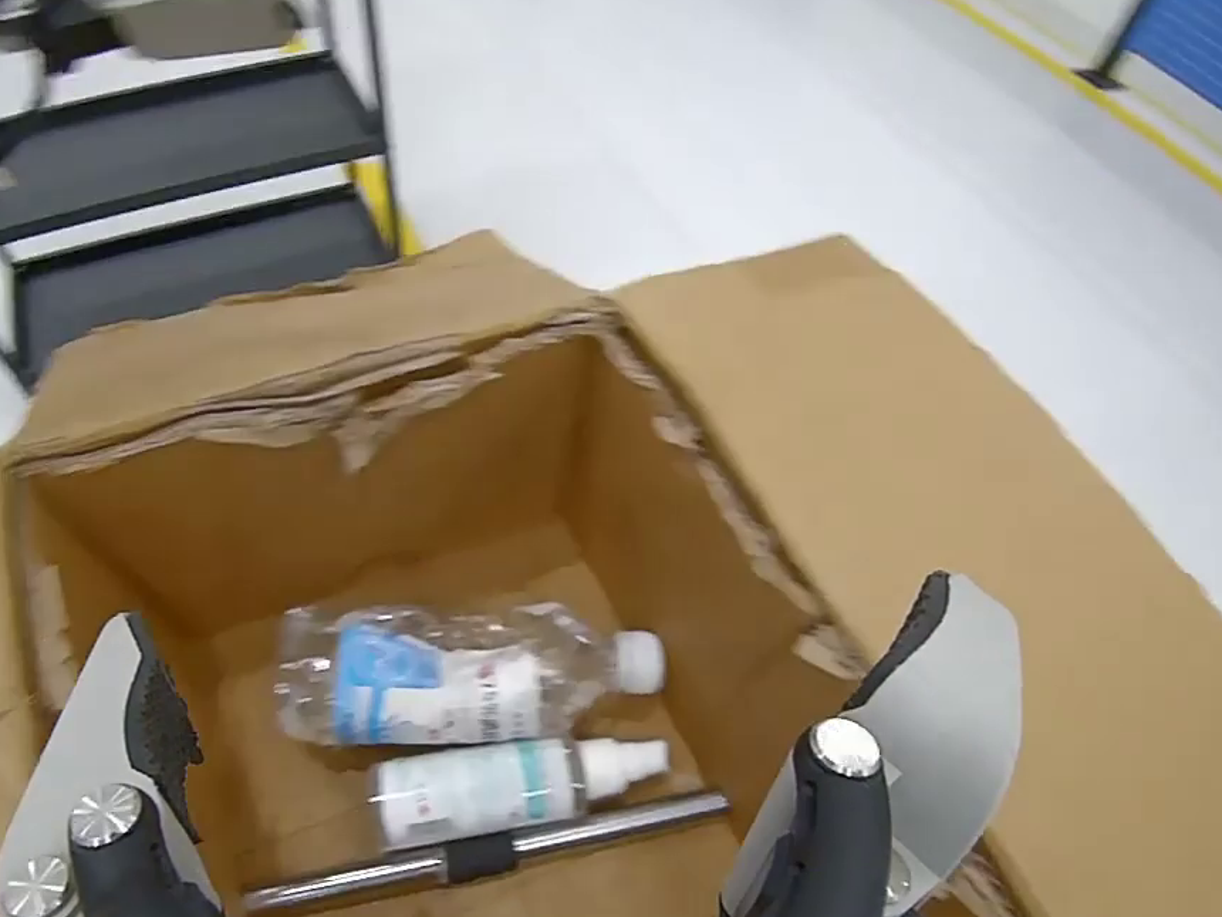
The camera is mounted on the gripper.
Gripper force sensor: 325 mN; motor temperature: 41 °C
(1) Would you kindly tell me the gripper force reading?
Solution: 325 mN
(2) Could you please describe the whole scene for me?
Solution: An open cardboard box holds a clear plastic bottle, a white spray bottle and a shiny metal bar, with two gripper fingers reaching in from the lower corners. Behind the box are a pale floor with yellow lines and a dark shelf unit.
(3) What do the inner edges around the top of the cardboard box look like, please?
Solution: They are ragged, with torn strips of paper peeling away.
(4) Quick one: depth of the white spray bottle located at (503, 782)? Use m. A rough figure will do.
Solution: 0.30
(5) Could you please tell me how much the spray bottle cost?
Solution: I can't tell from the photo.
